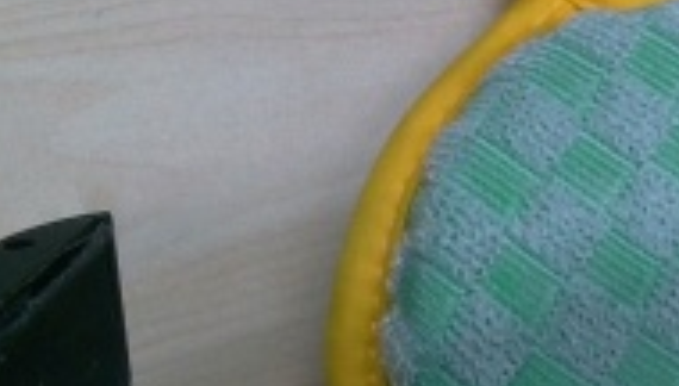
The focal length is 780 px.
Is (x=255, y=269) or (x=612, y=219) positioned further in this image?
(x=255, y=269)

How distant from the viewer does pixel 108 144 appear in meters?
0.157

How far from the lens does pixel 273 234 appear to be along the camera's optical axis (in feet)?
0.498

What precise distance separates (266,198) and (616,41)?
0.072 metres

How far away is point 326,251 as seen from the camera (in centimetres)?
15.1

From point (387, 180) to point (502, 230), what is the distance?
25 millimetres

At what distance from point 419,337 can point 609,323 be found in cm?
3.0

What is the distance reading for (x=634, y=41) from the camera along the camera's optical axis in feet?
0.437

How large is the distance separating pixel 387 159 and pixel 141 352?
0.058 m

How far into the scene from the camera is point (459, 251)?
12.1 centimetres

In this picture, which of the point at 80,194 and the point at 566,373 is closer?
the point at 566,373

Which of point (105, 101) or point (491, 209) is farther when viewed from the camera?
point (105, 101)

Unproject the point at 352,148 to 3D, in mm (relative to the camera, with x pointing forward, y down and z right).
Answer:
(155, -9, 3)

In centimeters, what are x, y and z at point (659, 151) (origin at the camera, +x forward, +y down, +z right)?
(12.7, -0.7, 5.4)

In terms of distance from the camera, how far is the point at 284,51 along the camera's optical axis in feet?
0.524

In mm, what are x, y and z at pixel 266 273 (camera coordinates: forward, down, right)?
(150, 15, -13)

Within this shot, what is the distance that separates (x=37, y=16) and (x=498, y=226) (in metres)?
0.103

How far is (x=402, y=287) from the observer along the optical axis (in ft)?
0.412

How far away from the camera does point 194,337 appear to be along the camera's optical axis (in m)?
0.148

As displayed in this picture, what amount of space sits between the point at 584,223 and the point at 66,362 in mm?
80

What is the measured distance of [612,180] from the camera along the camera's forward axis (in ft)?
0.412
